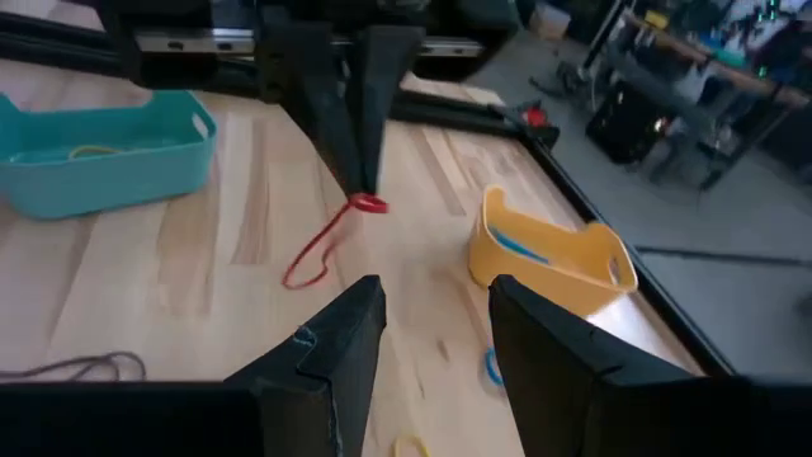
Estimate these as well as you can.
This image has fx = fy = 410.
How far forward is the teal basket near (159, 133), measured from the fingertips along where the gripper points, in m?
0.306 m.

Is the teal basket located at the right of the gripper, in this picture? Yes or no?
No.

